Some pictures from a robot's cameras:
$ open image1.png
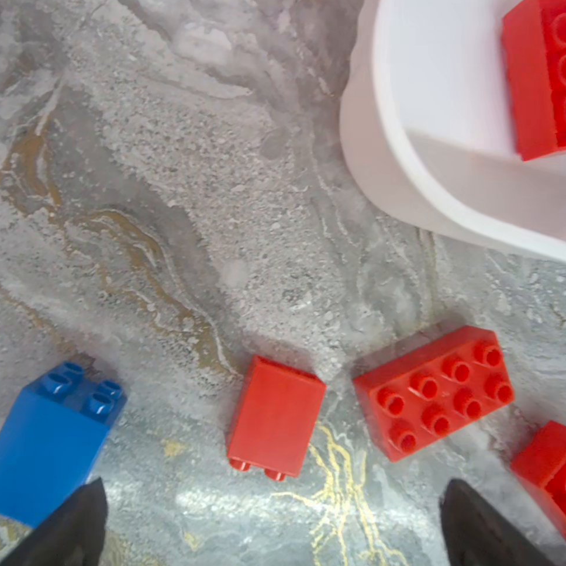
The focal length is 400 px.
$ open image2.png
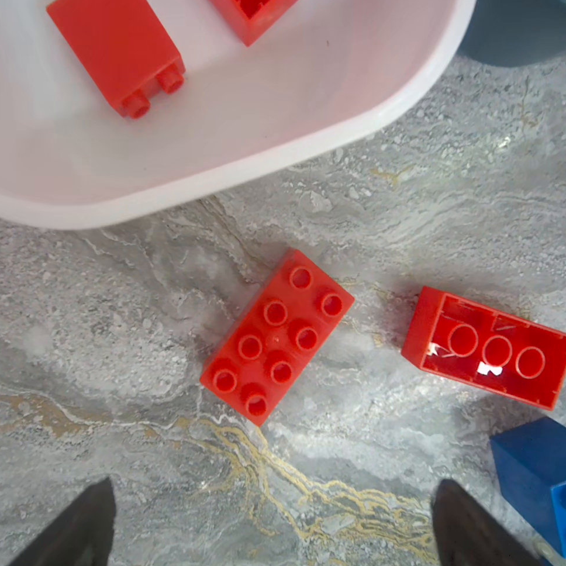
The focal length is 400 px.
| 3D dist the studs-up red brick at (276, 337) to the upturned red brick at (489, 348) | 92 millimeters |
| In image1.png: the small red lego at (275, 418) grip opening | 34 millimeters |
